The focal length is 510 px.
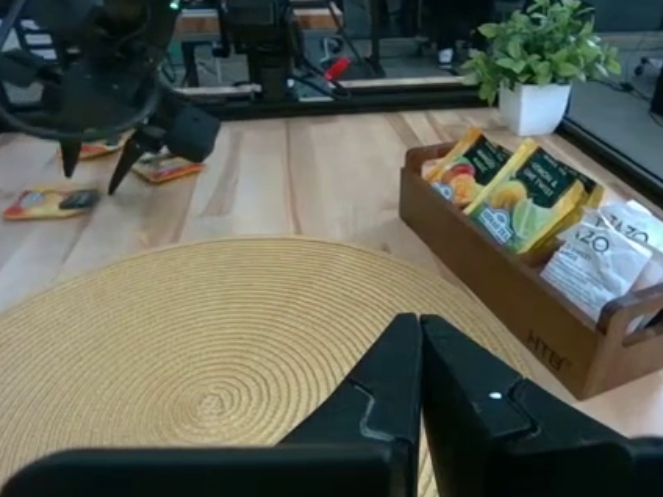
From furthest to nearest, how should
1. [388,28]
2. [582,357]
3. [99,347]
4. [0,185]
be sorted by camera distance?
[388,28], [0,185], [99,347], [582,357]

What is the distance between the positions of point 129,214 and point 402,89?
47.7 centimetres

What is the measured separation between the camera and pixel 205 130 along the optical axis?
0.495 metres

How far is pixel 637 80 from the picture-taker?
3.904m

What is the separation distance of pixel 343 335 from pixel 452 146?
214 mm

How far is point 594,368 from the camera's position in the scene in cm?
26.7

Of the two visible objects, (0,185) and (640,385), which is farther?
(0,185)

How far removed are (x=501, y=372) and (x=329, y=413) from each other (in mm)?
27

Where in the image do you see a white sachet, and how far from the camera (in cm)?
(604,257), 28.0 cm

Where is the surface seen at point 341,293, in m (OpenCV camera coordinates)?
(0.008, 0.033, 0.373)

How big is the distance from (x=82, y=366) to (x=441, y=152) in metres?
0.321

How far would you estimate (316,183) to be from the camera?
1.770 ft

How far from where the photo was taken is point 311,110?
29.20 inches

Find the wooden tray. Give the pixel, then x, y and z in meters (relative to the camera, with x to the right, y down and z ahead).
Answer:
(616, 339), at (0.154, 0.049, 0.258)

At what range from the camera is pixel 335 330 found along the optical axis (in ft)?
1.106

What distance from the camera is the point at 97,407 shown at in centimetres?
29.2

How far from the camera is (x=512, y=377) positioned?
0.236 ft

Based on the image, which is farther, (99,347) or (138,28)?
(138,28)

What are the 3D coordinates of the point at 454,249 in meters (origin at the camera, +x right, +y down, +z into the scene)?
(0.097, 0.001, 0.392)
